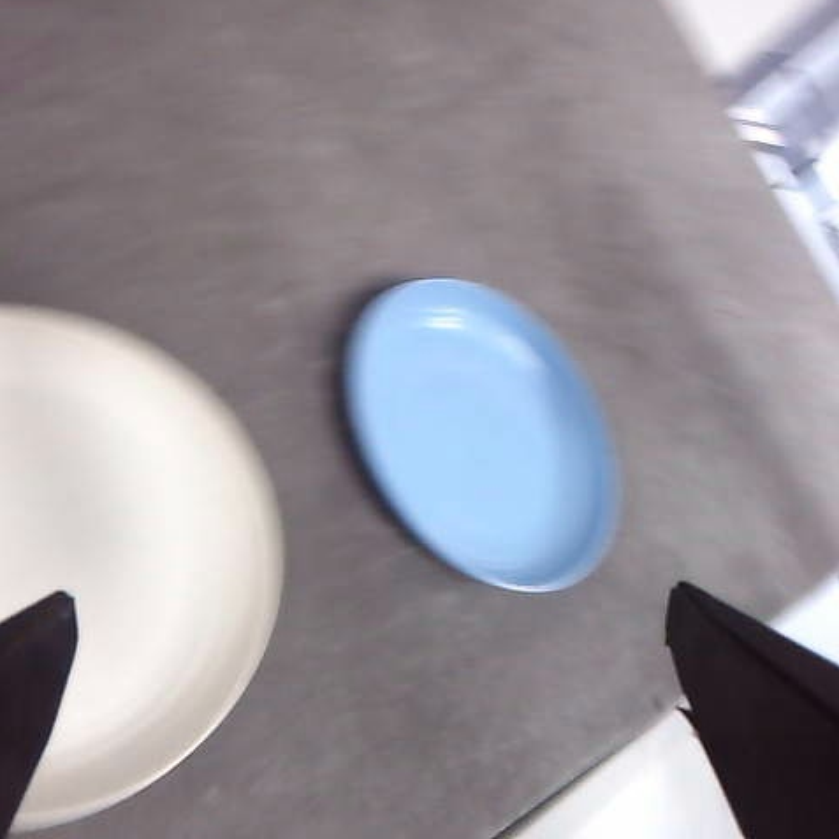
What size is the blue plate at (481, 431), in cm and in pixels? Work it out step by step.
True size: about 20.3 cm
Edge pixels: (390, 286), (570, 585)
Size in pixels = sqrt((570 - 390)^2 + (585 - 286)^2) = 349 px
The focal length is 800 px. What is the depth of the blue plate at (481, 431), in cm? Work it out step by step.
Distance = focal length * true size / size in pixels = 800 * 20.3 / 349 = 46.5 cm
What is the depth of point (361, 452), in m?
0.443
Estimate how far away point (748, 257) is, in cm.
82.9
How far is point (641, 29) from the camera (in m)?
0.910
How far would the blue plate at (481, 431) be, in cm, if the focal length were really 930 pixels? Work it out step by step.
Distance = focal length * true size / size in pixels = 930 * 20.3 / 349 = 54.1 cm
